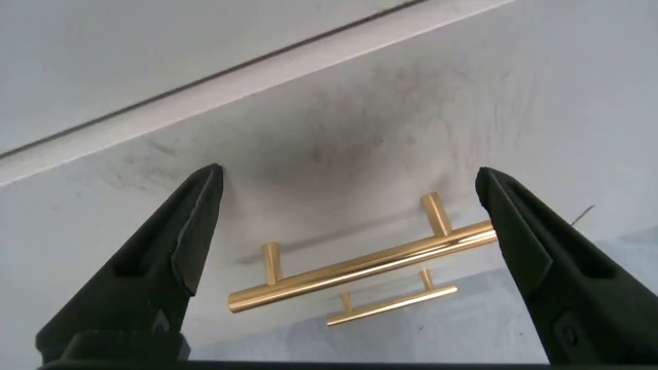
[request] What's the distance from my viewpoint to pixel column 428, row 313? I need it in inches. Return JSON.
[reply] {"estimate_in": 21.1}
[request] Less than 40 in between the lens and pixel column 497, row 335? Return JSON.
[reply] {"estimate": true}
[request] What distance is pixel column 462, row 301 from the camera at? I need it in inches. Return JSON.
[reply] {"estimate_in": 20.8}
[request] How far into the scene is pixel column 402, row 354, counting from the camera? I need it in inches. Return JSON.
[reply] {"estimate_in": 20.6}
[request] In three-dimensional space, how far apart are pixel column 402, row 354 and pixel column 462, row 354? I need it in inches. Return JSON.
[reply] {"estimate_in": 3.5}
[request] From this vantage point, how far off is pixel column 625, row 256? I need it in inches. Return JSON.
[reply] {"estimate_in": 19.1}
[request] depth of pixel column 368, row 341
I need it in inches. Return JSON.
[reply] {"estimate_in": 21.4}
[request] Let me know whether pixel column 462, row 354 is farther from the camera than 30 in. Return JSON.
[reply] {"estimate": false}
